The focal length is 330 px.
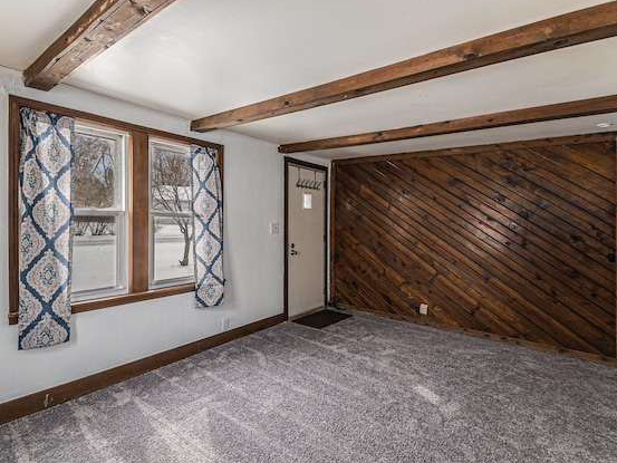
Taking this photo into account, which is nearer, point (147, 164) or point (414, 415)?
point (414, 415)

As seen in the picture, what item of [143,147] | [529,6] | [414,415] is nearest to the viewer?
[529,6]

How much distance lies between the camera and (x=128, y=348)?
301cm

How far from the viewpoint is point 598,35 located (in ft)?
4.99

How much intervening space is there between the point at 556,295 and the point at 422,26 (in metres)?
3.49

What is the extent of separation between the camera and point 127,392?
277cm

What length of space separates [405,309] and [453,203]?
1.65 metres

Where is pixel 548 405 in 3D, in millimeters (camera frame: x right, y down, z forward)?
(1862, 1350, 2504)

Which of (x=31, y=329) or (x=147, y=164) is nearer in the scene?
(x=31, y=329)

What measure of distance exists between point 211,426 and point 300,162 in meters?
3.57

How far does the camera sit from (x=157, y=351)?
3221 millimetres

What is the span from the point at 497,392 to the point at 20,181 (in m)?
3.98

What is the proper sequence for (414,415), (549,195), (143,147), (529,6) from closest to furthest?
(529,6) < (414,415) < (143,147) < (549,195)

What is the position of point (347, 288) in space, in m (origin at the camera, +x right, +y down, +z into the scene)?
(0.64, 0.93, 5.38)

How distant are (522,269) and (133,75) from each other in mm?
4355

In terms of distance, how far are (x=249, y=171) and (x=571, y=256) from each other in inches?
151

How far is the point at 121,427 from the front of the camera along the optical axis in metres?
2.29

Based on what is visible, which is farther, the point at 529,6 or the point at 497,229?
the point at 497,229

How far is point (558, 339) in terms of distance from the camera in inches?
143

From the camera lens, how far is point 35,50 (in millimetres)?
2103

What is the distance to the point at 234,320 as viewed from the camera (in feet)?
13.0

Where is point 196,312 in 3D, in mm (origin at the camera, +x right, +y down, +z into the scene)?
(-1177, 863, 3569)

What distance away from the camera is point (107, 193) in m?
3.00
